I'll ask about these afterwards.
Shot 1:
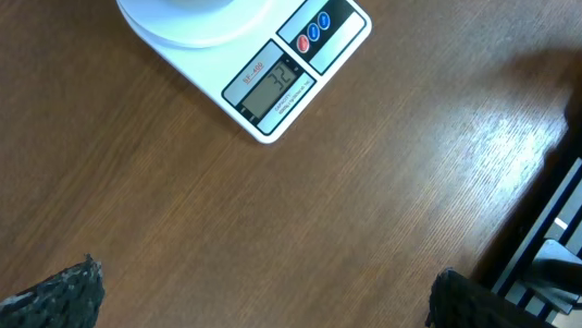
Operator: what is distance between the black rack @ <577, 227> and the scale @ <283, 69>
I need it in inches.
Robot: 11.7
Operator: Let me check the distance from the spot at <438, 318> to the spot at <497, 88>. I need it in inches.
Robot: 12.5
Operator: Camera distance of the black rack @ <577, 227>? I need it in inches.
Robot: 12.8
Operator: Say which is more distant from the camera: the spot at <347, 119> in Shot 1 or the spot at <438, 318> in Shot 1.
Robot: spot at <347, 119> in Shot 1
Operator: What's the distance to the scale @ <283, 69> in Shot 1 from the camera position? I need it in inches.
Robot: 12.2
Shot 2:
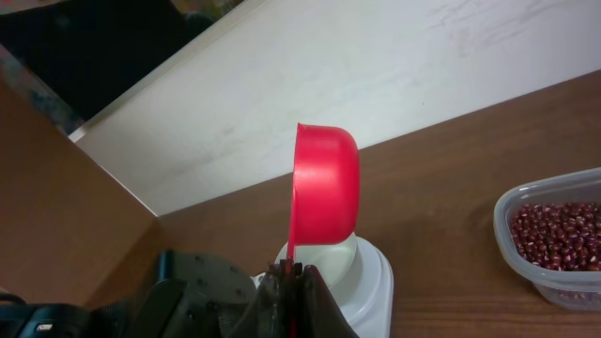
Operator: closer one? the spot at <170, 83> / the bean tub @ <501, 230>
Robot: bean tub @ <501, 230>
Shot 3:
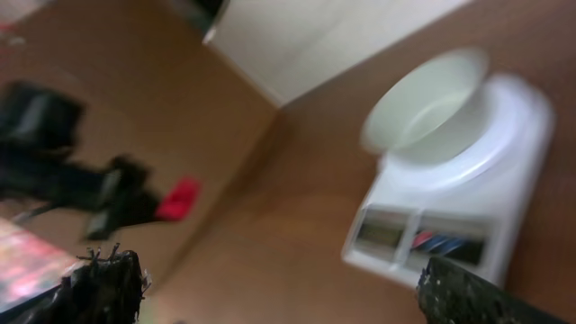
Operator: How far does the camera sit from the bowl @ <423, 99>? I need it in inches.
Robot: 12.8
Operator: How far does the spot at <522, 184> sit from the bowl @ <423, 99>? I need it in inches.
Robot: 5.5
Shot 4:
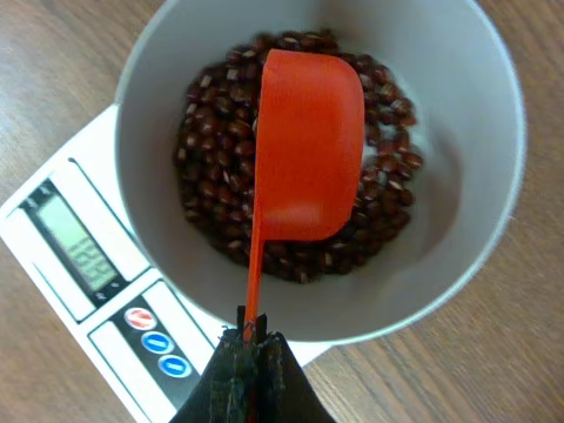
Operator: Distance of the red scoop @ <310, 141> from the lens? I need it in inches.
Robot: 4.2
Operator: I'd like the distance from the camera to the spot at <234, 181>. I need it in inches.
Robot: 5.4
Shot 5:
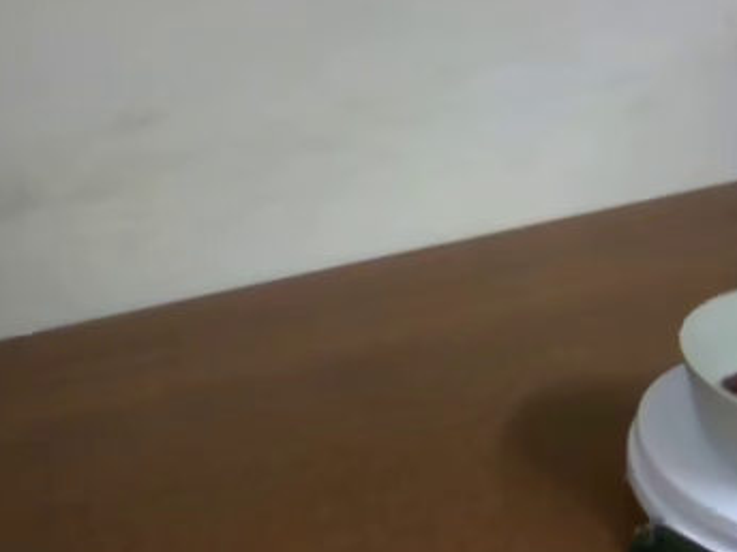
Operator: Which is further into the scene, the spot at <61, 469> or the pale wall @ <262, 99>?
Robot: pale wall @ <262, 99>
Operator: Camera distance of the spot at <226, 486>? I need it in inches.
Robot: 16.0
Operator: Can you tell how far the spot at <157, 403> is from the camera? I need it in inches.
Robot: 19.4
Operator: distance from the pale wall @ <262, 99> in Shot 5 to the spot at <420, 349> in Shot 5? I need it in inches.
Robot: 9.8
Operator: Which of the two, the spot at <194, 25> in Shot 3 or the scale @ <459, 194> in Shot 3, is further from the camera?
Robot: spot at <194, 25> in Shot 3
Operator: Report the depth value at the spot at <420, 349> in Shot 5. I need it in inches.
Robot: 20.3
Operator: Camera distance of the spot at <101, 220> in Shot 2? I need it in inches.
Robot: 37.7
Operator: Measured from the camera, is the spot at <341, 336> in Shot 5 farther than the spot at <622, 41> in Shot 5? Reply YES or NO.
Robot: NO
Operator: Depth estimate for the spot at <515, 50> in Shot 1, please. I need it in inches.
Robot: 14.0
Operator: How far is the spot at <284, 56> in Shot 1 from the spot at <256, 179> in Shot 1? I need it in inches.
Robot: 4.4
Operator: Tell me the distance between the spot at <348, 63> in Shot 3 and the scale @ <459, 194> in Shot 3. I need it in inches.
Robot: 24.5
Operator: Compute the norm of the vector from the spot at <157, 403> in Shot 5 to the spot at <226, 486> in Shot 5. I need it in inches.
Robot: 4.6
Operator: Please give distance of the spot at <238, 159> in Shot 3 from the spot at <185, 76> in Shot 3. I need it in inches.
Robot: 13.3
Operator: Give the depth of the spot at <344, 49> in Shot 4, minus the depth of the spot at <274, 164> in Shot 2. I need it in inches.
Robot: -25.9
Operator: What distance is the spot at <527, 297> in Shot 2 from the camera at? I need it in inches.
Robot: 11.8
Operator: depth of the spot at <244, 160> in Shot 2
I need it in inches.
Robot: 32.5
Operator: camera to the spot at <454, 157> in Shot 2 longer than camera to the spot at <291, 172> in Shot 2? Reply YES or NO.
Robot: NO
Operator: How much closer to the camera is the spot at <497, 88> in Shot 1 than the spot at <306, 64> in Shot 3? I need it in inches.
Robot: 21.2
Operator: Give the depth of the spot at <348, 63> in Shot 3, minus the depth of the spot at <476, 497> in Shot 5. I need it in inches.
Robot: 16.5
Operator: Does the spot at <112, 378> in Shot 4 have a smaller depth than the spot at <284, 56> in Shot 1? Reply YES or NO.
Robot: YES
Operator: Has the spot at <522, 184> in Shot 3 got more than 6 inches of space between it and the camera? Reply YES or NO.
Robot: YES
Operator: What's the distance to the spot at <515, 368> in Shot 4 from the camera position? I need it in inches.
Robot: 7.8
